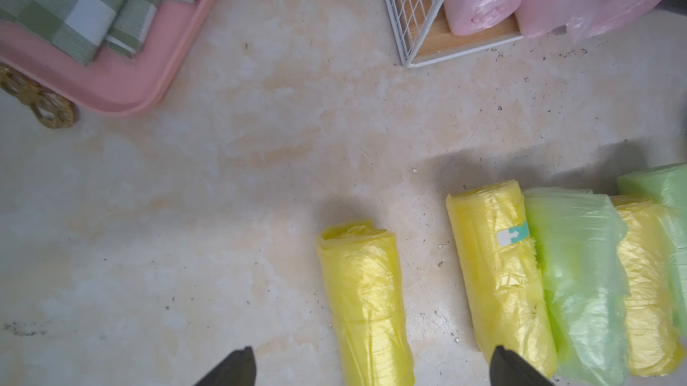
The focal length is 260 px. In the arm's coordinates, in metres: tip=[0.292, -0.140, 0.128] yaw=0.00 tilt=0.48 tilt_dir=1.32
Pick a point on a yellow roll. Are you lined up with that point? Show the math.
Yellow roll: at (357, 249)
Going straight down, the gripper lands at: (351, 295)
Offset right in the picture ~ 0.004 m
Offset up in the picture ~ 0.027 m
Picture right, in the arm's axes = (cos(yaw), sin(yaw)) = (cos(0.00), sin(0.00)) = (1.000, 0.000)
Picture up, in the arm's axes = (-sin(yaw), cos(yaw)) = (0.000, 1.000)
Move = offset right * picture right + offset up * picture up = 0.004 * (1.000, 0.000) + 0.027 * (0.000, 1.000) = (0.004, 0.027) m
Target = tip + move = (0.292, -0.140) + (0.004, 0.027) = (0.296, -0.113) m
Length of the move = sqrt(0.004**2 + 0.027**2) = 0.027 m
Lined up (within 0.02 m)? 0.027 >= 0.02, so no
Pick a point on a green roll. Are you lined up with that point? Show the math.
Green roll: at (576, 225)
Going straight down, the gripper lands at: (351, 295)
Offset right in the picture ~ 0.145 m
Offset up in the picture ~ 0.041 m
Picture right, in the arm's axes = (cos(yaw), sin(yaw)) = (cos(0.00), sin(0.00)) = (1.000, 0.000)
Picture up, in the arm's axes = (-sin(yaw), cos(yaw)) = (0.000, 1.000)
Move = offset right * picture right + offset up * picture up = 0.145 * (1.000, 0.000) + 0.041 * (0.000, 1.000) = (0.145, 0.041) m
Target = tip + move = (0.292, -0.140) + (0.145, 0.041) = (0.437, -0.099) m
Length of the move = sqrt(0.145**2 + 0.041**2) = 0.151 m
Lined up (within 0.02 m)? 0.151 >= 0.02, so no
